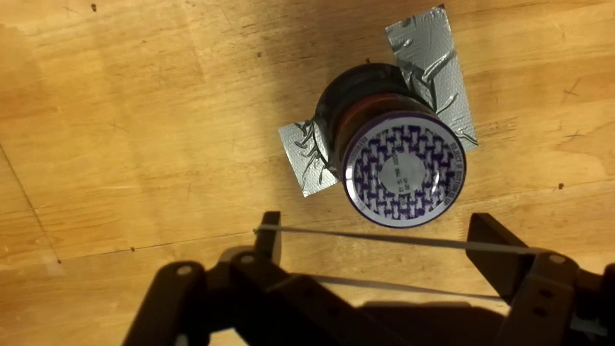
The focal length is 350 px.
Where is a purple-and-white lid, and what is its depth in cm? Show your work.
Pixel: (404, 156)
Opposite edges: (343, 169), (465, 169)
Span in the image = 465 - 343 = 122 px
True span ≈ 6.4 cm
Depth = focal length × true span / span in the image = 350 × 6.4 / 122 = 18.4 cm
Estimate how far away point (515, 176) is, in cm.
32.0
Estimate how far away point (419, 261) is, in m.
0.357
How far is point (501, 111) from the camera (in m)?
0.303
